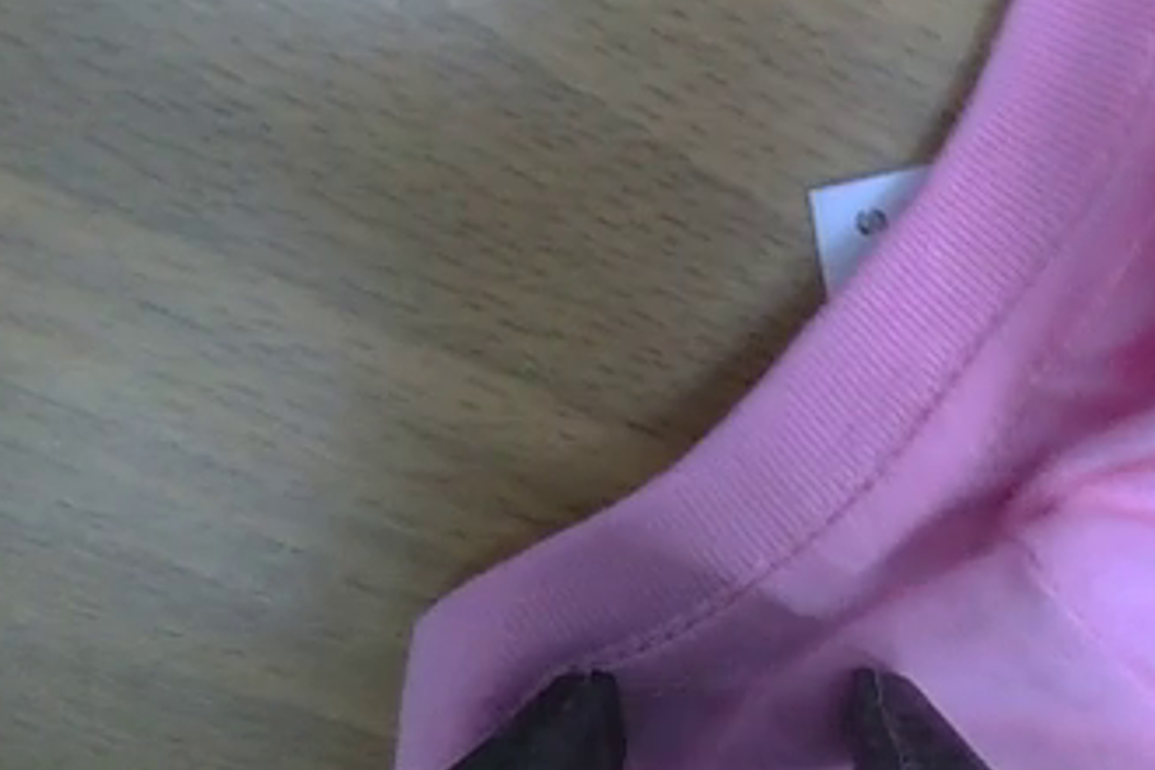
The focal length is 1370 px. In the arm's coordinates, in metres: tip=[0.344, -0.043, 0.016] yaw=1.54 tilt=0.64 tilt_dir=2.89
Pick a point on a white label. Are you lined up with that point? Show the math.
White label: at (855, 211)
Spot straight below the gripper: (729, 697)
Gap right in the image ~ 0.013 m
Gap up in the image ~ 0.051 m
Image right, in the arm's axes = (cos(yaw), sin(yaw)) = (cos(1.54), sin(1.54)) = (0.031, 1.000)
Image up, in the arm's axes = (-sin(yaw), cos(yaw)) = (-1.000, 0.031)
Move = gap right * image right + gap up * image up = 0.013 * (0.031, 1.000) + 0.051 * (-1.000, 0.031) = (-0.051, 0.015) m
New position = tip + move = (0.344, -0.043) + (-0.051, 0.015) = (0.293, -0.028) m
Length of the move = sqrt((-0.051)**2 + 0.015**2) = 0.053 m
Lined up (within 0.02 m)? 0.053 >= 0.02, so no
